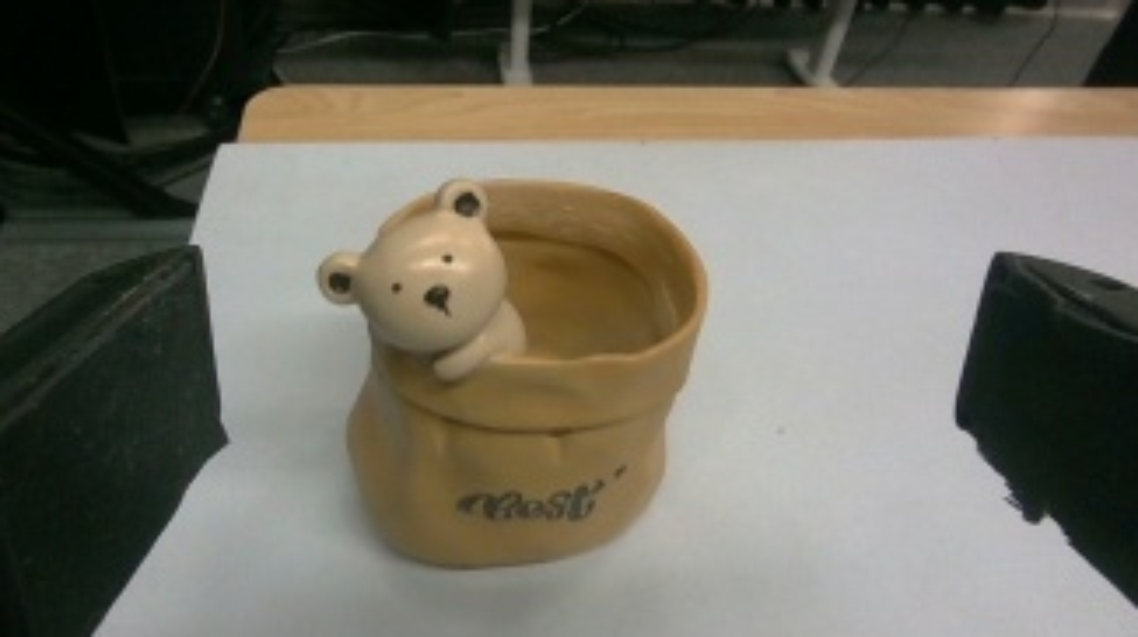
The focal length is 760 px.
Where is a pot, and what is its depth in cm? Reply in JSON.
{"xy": [533, 369], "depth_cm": 15.3}
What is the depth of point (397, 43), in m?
1.911
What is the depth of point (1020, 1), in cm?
235.2
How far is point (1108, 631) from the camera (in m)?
0.200
